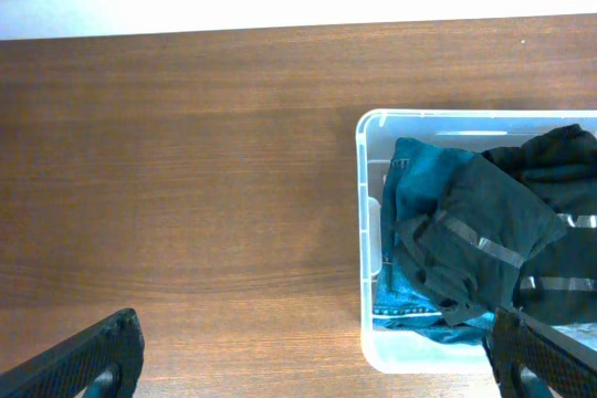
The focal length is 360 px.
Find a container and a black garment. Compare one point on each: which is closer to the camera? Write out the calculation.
Container: pixel (474, 131), depth ~ 43.7 cm
Black garment: pixel (577, 289), depth ~ 37.8 cm
Depths: 37.8 < 43.7
Answer: black garment
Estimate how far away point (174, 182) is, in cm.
52.8
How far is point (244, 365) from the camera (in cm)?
47.3
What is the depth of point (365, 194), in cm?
38.5
